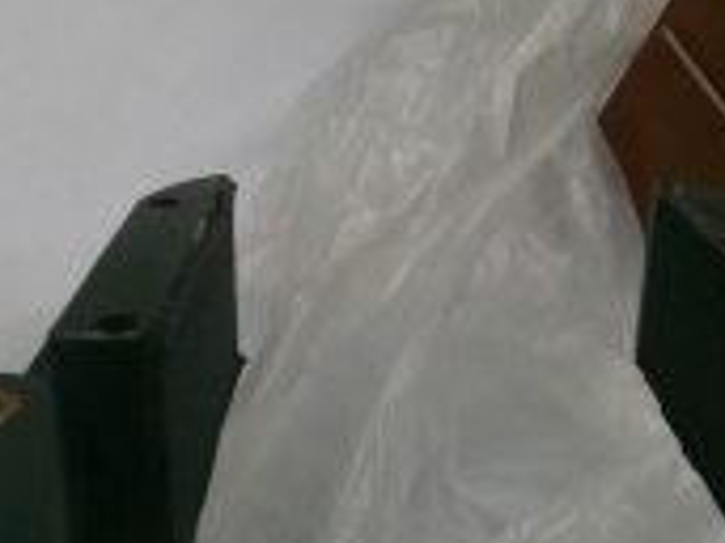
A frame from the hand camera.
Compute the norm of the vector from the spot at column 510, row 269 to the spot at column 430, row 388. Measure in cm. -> Just about 2.2 centimetres.
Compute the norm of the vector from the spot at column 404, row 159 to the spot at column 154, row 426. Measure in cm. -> Just about 9.4 centimetres.
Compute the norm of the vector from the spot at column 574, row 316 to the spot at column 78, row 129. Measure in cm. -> Just about 8.6 centimetres.
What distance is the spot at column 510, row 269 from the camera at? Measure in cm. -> 14.1 centimetres, roughly.
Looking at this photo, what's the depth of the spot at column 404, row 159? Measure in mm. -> It's 157 millimetres away.
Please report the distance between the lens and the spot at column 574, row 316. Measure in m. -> 0.132 metres or so.
